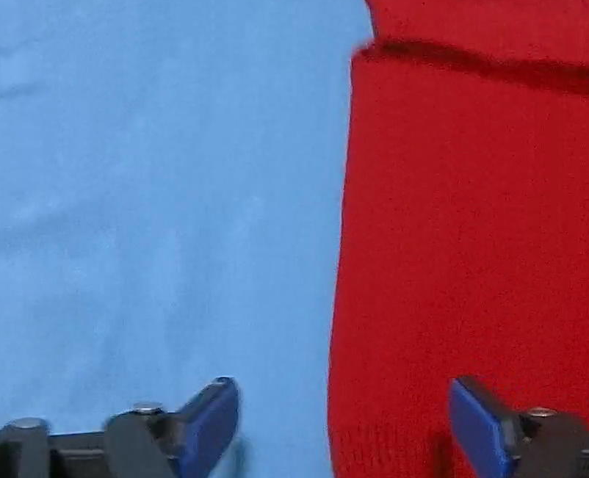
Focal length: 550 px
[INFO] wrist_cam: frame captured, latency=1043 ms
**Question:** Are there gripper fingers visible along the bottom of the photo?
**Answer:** Yes, two of them.

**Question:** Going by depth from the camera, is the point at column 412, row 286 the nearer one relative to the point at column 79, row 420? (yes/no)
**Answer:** No

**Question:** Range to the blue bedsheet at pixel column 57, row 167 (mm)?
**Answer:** 297 millimetres

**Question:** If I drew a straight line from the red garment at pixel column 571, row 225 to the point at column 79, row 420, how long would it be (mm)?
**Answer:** 244 millimetres

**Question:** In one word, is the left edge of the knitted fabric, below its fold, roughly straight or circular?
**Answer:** Straight

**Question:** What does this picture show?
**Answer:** A red knitted garment lies on a light blue cloth, with the two dark and blue fingers of a gripper visible at the bottom.

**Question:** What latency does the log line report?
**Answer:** 1043 ms

